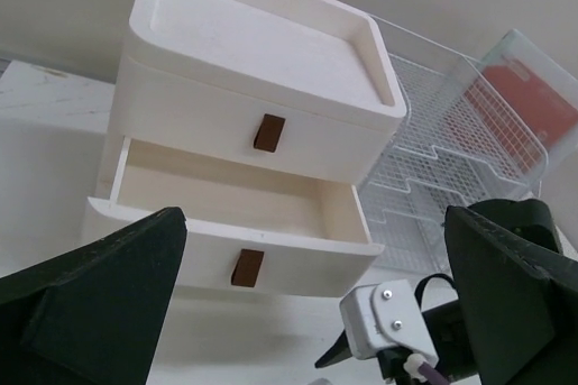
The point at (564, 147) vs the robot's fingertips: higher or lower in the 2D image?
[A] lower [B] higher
B
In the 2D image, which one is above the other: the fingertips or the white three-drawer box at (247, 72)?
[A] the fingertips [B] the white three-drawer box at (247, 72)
B
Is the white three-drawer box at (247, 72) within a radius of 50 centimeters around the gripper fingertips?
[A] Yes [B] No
A
